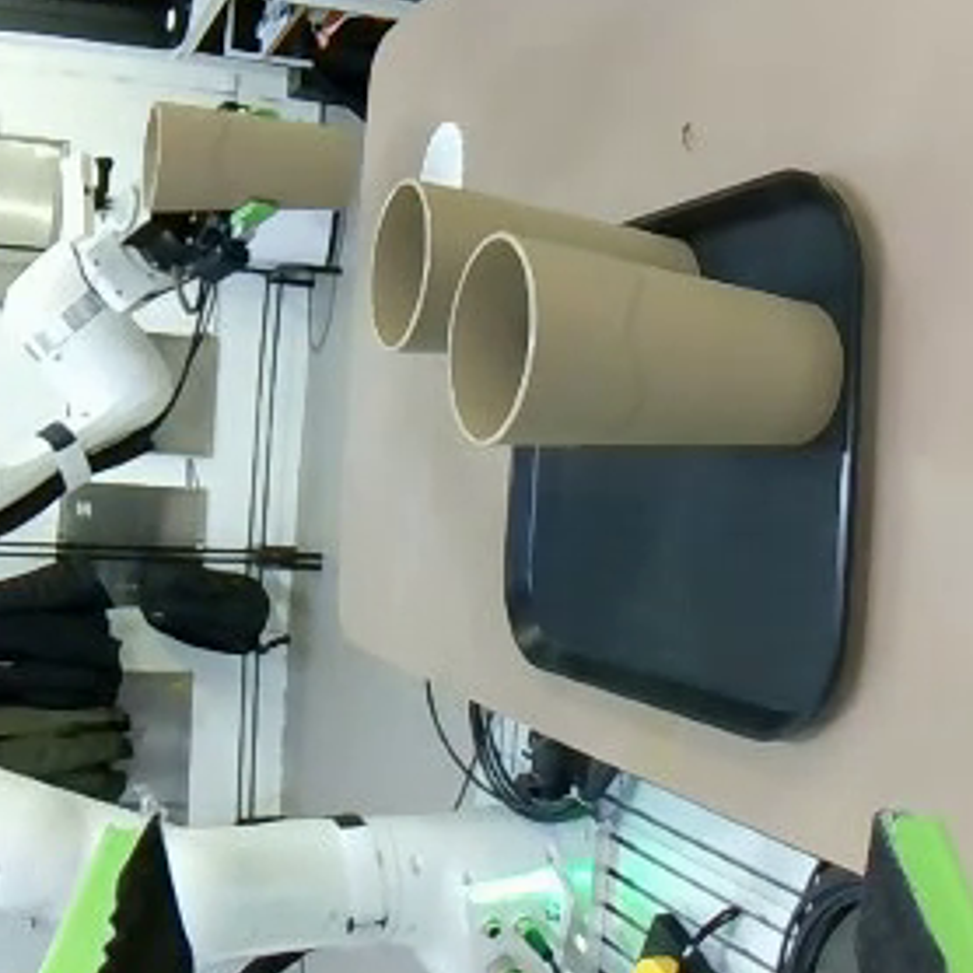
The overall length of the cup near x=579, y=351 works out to 17.0 cm.
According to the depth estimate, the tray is 65.8 cm from the camera.
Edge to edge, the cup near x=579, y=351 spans 7.1 cm.
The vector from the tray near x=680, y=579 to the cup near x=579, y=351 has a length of 21.5 cm.
